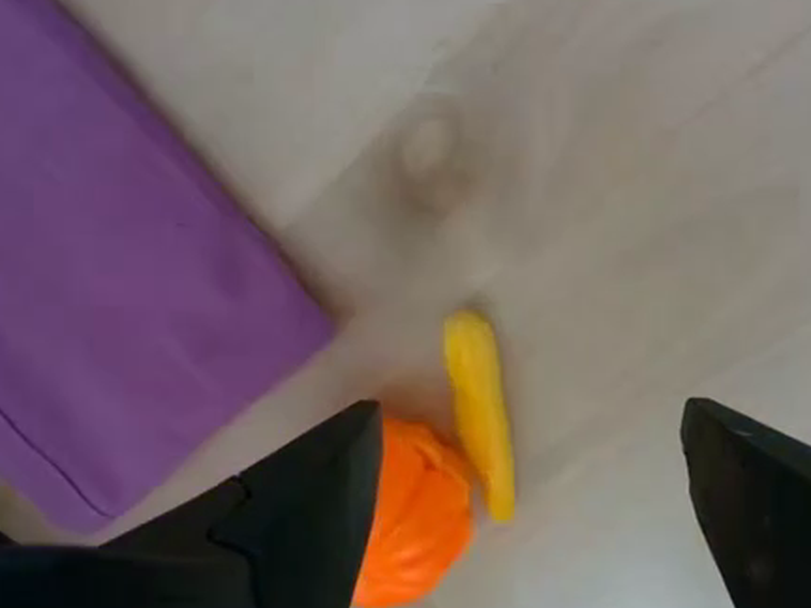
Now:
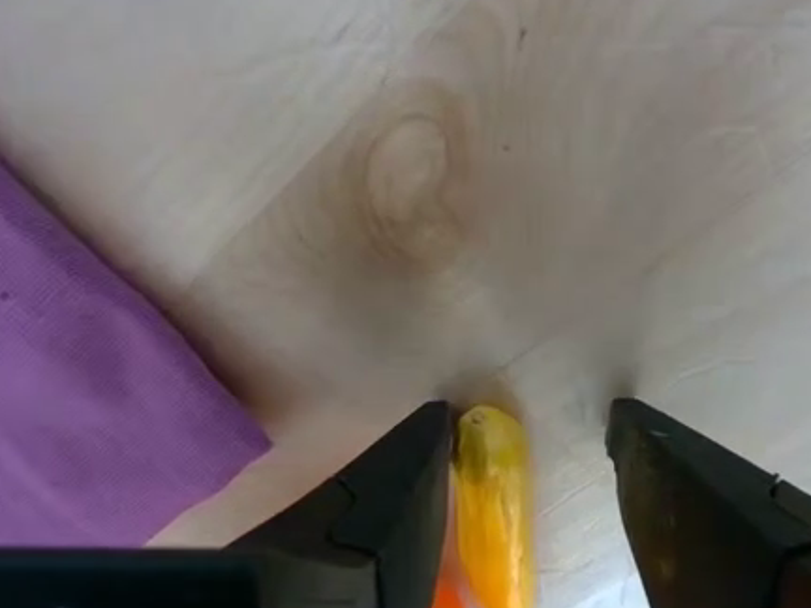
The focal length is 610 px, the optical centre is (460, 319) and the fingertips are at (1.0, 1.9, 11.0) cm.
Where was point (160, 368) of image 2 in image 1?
[270, 284]
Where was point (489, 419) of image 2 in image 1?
[467, 321]
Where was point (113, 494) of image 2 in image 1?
[236, 368]
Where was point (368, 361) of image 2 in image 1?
[403, 282]
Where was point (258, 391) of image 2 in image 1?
[331, 300]
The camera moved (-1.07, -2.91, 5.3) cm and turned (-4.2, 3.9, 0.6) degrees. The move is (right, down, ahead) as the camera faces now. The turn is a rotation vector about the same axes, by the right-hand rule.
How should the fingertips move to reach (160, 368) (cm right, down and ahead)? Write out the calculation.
Match in image 1: (270, 284)
Lens distortion: small
Without the rotation = (270, 284) rotated by (4.2, -3.9, -0.6) degrees = (221, 240)
Parallax in y = 240 - 368 = -128 px
Pixels from centre = 240 - 319 = -79 px
Depth = (focal length * move down - pixels from centre * move ahead) / parallax = (610 * (-2.91) - (-79) * 5.3) / (-128) = (-1775.1 - (-418.7)) / (-128) = -1356.4 / (-128) = 10.6 cm
Right of the camera = (x - centre x) * depth / focal length = (160 - 460) * 10.6 / 610 = -5.2 cm
Down from the camera = (y - centre y) * depth / focal length = (368 - 319) * 10.6 / 610 = 0.9 cm
From the fingertips = (right, down, depth) - fingertips = (-5.2, 0.9, 10.6) - (1.0, 1.9, 11.0) = (-6.2, -1.0, -0.4) cm
Would the fingertips close on that exact spot? no
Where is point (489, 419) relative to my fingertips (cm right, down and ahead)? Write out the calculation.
Match in image 1: (467, 321)
Lens distortion: small
Without the rotation = (467, 321) rotated by (4.2, -3.9, -0.6) degrees = (425, 276)
Parallax in y = 276 - 419 = -143 px
Pixels from centre = 276 - 319 = -43 px
Depth = (focal length * move down - pixels from centre * move ahead) / parallax = (610 * (-2.91) - (-43) * 5.3) / (-143) = (-1775.1 - (-227.9)) / (-143) = -1547.2 / (-143) = 10.8 cm
Right of the camera = (x - centre x) * depth / focal length = (489 - 460) * 10.8 / 610 = 0.5 cm
Down from the camera = (y - centre y) * depth / focal length = (419 - 319) * 10.8 / 610 = 1.8 cm
From the fingertips = (right, down, depth) - fingertips = (0.5, 1.8, 10.8) - (1.0, 1.9, 11.0) = (-0.5, -0.1, -0.2) cm
Would the fingertips close on that exact spot? yes
